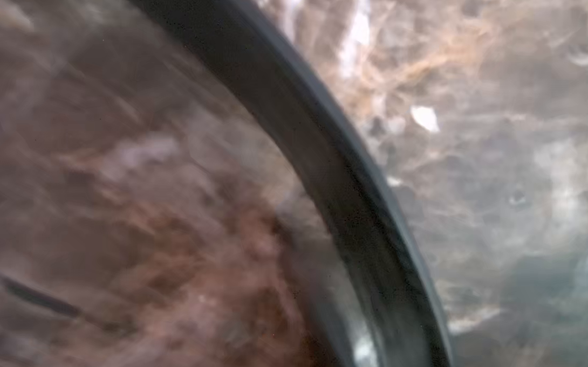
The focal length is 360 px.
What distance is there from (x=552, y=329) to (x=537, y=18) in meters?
0.102

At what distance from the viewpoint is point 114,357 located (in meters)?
0.078

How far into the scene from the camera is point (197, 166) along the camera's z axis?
3.09 inches

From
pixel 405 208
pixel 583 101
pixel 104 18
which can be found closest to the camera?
pixel 104 18

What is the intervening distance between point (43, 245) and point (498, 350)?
0.130 m

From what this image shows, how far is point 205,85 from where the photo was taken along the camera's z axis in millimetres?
78

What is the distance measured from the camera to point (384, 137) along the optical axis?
9.5 centimetres

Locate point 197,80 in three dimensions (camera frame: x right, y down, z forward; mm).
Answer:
(-19, -19, 77)

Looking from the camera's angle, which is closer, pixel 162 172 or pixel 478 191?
pixel 162 172

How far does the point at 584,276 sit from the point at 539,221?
0.120 ft

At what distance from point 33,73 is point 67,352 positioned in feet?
0.162

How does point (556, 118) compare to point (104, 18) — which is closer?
point (104, 18)

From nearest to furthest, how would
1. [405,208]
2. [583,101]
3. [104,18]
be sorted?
[104,18] < [405,208] < [583,101]

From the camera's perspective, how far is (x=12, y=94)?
7.1 centimetres

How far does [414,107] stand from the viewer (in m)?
0.097

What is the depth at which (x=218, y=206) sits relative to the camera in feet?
0.269

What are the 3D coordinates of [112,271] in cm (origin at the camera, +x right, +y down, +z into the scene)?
(-3.6, 1.7, 7.7)

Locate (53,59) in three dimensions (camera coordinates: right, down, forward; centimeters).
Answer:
(-4.1, -2.0, 7.0)

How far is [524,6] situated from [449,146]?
4.9 cm

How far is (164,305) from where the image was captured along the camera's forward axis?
0.080 m

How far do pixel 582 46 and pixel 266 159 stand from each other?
0.118 m

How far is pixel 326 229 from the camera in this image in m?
0.088
